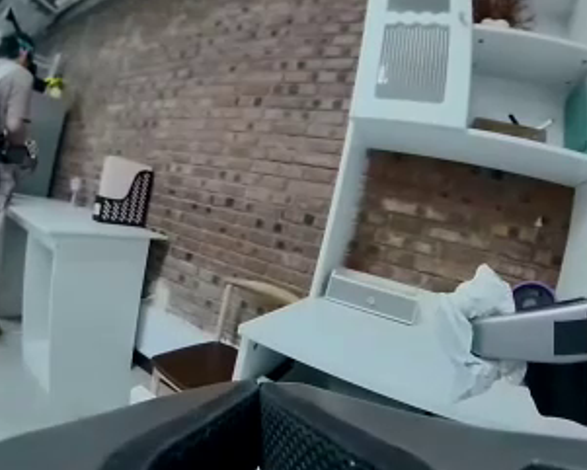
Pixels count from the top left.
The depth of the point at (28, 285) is 38.9 inches.
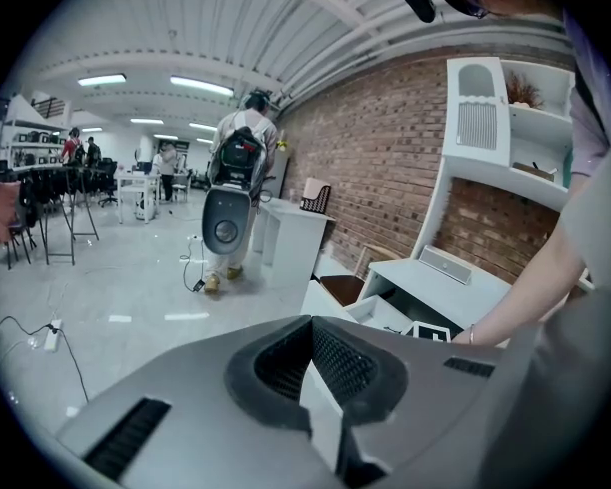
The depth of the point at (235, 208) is 36.8 inches.
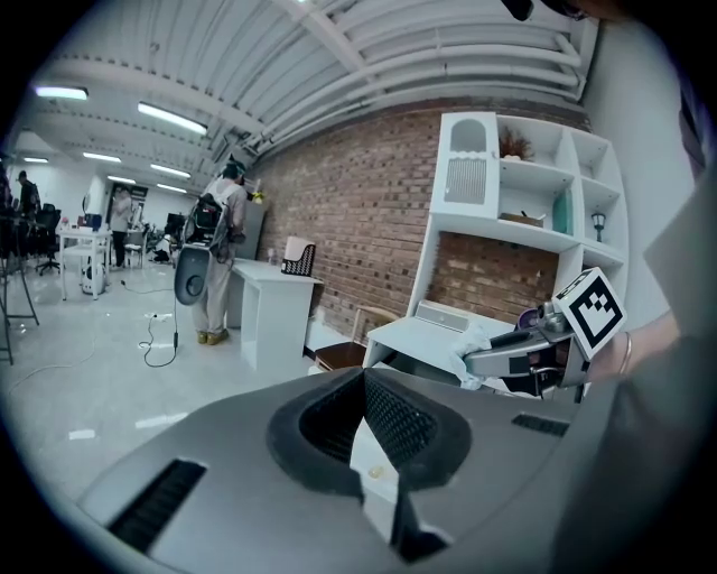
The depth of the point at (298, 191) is 69.2 inches.
